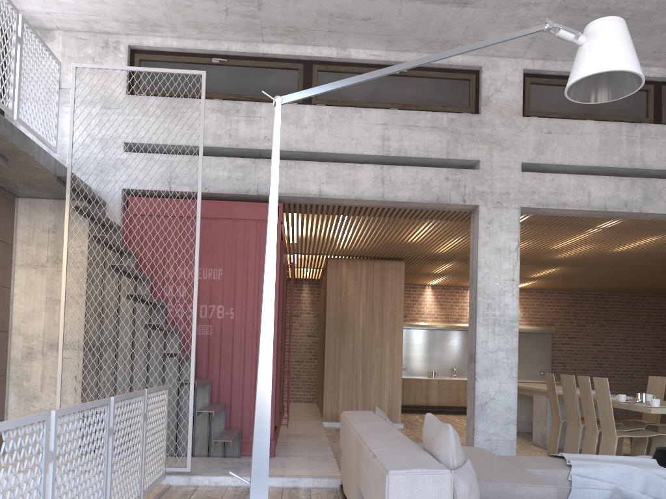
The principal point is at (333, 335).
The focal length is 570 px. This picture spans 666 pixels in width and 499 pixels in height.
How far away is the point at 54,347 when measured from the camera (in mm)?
6663

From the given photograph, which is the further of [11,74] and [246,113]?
[246,113]

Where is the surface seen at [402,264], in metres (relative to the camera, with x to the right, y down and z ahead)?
(1.32, -1.35, 10.91)

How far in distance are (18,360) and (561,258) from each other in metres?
8.92

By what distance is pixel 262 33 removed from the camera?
6736mm

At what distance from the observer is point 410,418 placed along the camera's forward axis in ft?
41.4

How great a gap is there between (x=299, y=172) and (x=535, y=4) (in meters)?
3.10

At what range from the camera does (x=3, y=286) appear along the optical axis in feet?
21.0

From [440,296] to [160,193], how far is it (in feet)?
31.0

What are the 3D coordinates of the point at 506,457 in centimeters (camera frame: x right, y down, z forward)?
(161, 114, 531)

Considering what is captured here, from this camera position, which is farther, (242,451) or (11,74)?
(242,451)

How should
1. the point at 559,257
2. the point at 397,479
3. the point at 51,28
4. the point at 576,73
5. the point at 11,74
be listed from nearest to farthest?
the point at 397,479, the point at 576,73, the point at 11,74, the point at 51,28, the point at 559,257

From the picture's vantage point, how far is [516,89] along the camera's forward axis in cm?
710

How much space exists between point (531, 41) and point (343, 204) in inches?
115

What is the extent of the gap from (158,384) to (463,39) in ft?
17.8

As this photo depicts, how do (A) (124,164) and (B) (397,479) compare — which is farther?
(A) (124,164)

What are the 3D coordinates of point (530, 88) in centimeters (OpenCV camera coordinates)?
(250, -314, 723)

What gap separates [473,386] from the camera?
7004 mm

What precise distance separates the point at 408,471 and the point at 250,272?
15.0 feet

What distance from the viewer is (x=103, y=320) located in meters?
6.71

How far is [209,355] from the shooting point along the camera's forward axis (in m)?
6.89

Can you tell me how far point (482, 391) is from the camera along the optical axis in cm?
695

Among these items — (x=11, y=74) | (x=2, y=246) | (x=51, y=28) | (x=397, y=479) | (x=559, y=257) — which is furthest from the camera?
(x=559, y=257)
